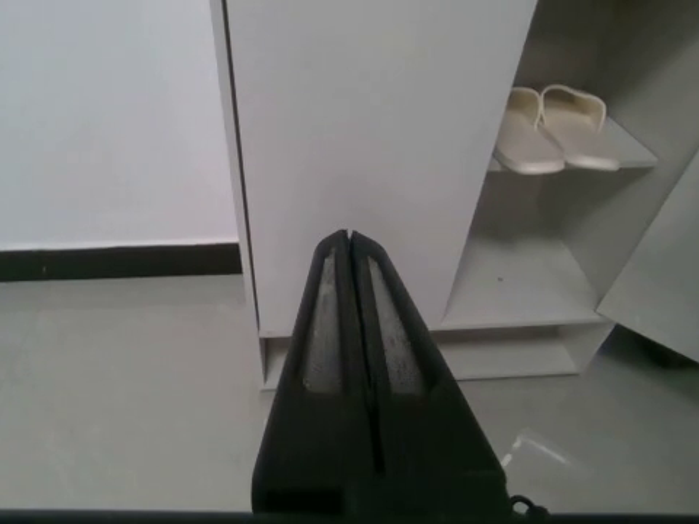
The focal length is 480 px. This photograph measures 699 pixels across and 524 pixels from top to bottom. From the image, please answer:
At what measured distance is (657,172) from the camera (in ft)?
1.530

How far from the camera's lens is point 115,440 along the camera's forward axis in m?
0.538

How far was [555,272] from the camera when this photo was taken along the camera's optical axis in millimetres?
594

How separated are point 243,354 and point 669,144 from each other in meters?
0.523

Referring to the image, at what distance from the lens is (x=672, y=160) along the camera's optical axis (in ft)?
1.476

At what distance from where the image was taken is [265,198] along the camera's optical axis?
1.292 ft

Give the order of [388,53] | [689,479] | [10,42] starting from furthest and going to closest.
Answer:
[689,479] → [10,42] → [388,53]

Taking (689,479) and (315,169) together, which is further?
(689,479)

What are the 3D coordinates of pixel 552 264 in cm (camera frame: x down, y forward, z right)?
(0.3, 60.3, 24.5)

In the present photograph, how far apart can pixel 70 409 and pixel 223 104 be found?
0.450 metres

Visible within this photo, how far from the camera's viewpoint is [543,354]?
662 mm

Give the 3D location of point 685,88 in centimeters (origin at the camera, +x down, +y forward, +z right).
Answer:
(-15.3, 44.4, 29.4)

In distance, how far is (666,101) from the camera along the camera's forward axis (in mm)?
465

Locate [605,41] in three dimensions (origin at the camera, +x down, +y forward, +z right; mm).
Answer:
(-242, 546, 278)

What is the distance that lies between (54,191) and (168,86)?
0.220 meters

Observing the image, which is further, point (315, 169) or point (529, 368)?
point (529, 368)

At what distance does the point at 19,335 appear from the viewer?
0.613 meters

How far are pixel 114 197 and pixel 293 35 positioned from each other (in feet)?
1.366

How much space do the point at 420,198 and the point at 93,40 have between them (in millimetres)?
393

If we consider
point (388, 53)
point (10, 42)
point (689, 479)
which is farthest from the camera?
point (689, 479)

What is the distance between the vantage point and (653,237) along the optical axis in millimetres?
474

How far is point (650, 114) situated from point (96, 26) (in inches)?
22.49

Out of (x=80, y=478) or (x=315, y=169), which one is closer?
(x=315, y=169)
